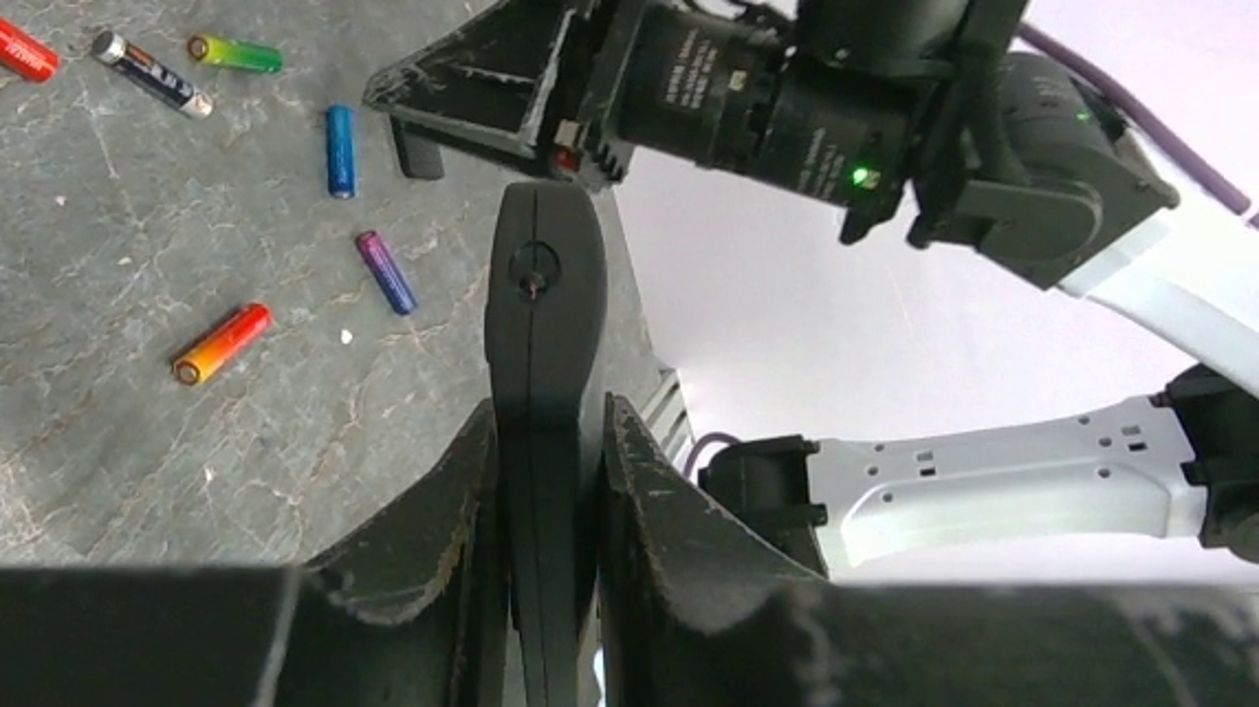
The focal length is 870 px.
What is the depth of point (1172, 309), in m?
0.352
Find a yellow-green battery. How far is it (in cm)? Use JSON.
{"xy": [210, 49], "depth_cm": 31.0}
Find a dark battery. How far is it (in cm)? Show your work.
Pixel: (111, 49)
Opposite edges: (95, 38), (210, 112)
Span in the image = √((210 - 95)² + (112 - 38)²) = 137 px
Actual span ≈ 4.3 cm
Depth = focal length × actual span / span in the image = 870 × 4.3 / 137 = 27.3 cm
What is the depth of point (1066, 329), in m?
0.749
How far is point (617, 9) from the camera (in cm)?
32.5
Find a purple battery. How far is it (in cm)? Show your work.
Pixel: (375, 254)
Opposite edges: (363, 232), (410, 311)
Span in the image = √((410 - 363)² + (311 - 232)²) = 92 px
Actual span ≈ 4.4 cm
Depth = focal length × actual span / span in the image = 870 × 4.4 / 92 = 41.6 cm
